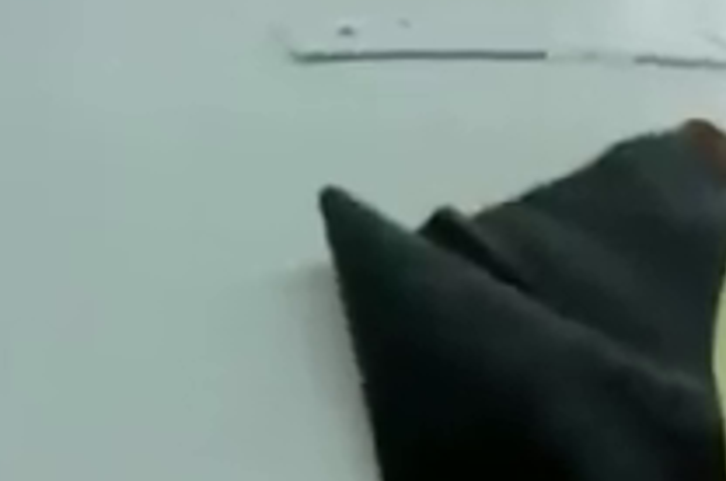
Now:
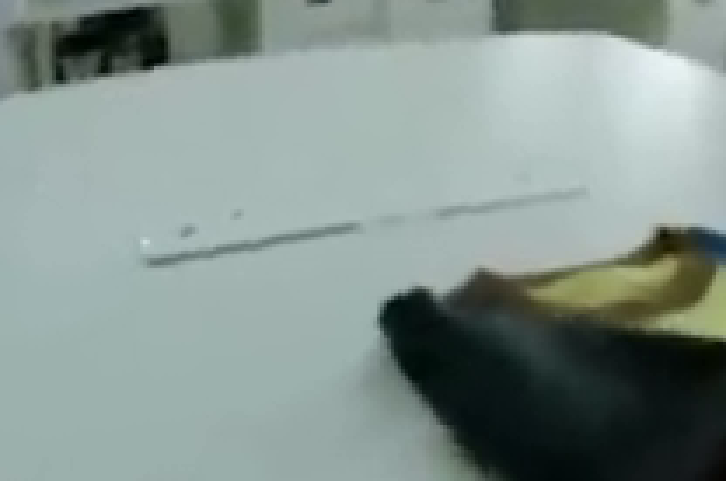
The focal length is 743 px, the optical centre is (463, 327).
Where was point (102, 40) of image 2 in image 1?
out of view
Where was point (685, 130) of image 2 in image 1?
out of view
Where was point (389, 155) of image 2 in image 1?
out of view
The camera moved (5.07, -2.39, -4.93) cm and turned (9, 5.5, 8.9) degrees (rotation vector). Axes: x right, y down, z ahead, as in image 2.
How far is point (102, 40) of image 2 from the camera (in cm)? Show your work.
Match in image 1: out of view, so can't triangulate
Depth ≈ 404.6 cm
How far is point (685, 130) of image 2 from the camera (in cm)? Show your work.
Match in image 1: out of view, so can't triangulate
Depth ≈ 64.2 cm
